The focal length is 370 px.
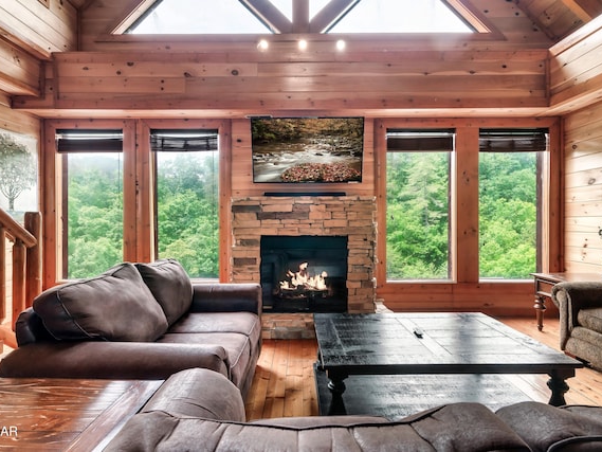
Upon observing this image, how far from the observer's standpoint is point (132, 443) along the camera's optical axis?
0.58 meters

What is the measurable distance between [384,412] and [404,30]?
12.7ft

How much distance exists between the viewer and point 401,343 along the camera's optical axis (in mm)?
2055

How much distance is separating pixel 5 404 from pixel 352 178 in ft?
11.7

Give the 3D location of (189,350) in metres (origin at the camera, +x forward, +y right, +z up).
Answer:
(1.48, -0.44, -0.50)

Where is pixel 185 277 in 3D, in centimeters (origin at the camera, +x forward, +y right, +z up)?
(273, -84, -38)

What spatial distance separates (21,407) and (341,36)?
13.3 ft

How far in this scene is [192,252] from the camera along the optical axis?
4412mm

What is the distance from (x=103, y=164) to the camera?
4.40 meters

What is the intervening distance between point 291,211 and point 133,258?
6.40 feet

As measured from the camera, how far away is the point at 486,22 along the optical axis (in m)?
4.09

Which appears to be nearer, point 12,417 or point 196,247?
point 12,417

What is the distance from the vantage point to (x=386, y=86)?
3.79 meters

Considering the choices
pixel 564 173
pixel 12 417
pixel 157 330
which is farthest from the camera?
pixel 564 173

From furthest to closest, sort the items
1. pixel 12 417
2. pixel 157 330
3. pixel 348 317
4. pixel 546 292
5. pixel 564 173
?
pixel 564 173
pixel 546 292
pixel 348 317
pixel 157 330
pixel 12 417

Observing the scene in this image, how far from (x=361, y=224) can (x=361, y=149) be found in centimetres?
87

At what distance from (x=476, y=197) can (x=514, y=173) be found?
1.87ft

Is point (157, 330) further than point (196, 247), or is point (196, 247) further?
point (196, 247)

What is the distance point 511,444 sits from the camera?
518 mm

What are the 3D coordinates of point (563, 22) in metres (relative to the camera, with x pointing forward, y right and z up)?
(3.90, 2.80, 2.17)

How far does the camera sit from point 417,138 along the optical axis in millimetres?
4331

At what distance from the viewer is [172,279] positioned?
2498 millimetres

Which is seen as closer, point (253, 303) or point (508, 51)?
point (253, 303)
